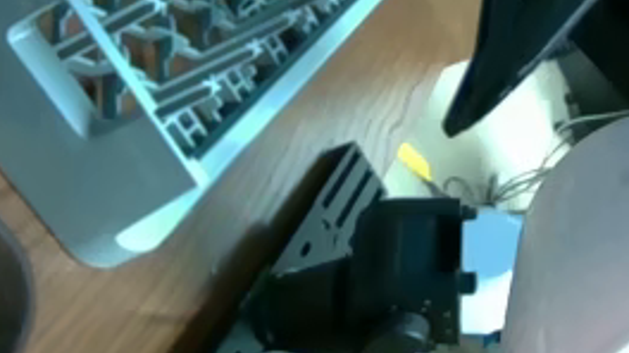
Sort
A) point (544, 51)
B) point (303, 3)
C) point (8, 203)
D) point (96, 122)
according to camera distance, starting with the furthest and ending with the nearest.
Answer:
point (303, 3) → point (8, 203) → point (96, 122) → point (544, 51)

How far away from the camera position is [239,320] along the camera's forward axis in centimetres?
51.7

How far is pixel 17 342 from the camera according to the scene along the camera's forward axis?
16.13 inches

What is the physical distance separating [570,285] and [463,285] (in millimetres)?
359

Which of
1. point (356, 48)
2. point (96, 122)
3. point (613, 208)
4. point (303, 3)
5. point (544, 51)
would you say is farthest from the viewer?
point (356, 48)

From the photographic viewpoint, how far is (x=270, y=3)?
0.624 metres

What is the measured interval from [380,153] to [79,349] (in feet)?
1.230

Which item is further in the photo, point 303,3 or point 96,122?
point 303,3

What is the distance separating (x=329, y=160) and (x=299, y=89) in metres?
0.067

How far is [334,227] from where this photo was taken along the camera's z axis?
2.033ft

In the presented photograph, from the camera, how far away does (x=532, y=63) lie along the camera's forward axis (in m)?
0.151

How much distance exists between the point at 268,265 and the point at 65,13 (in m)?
0.239

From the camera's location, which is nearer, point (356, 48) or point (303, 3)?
point (303, 3)

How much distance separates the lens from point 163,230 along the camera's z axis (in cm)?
47.4

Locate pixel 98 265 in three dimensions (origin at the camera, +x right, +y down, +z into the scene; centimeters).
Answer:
(-11.6, 4.9, 47.2)

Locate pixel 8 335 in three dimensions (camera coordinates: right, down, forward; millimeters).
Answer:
(-142, 75, 414)

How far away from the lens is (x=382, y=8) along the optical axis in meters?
0.854

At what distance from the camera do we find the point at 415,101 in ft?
2.794

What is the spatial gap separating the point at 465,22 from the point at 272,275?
21.42 inches

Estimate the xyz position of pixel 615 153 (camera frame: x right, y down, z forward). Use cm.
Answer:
(4.5, -0.3, 11.1)

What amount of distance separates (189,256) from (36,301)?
120 mm

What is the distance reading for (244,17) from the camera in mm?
616
